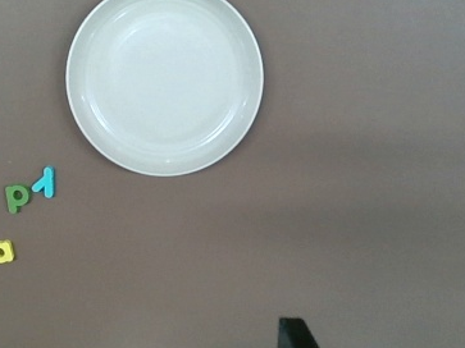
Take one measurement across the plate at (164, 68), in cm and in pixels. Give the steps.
True span ~ 19.7 cm
Edges: (67, 78), (263, 78)
Apparent span = 263 - 67 = 196 px
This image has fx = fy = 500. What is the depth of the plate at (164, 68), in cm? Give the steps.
Depth = focal length * true span / apparent span = 500 * 19.7 / 196 = 50.3 cm
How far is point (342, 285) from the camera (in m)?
0.589
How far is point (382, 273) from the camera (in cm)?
58.5
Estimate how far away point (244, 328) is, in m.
0.601
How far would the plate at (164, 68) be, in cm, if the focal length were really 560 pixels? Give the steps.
Depth = focal length * true span / apparent span = 560 * 19.7 / 196 = 56.3 cm
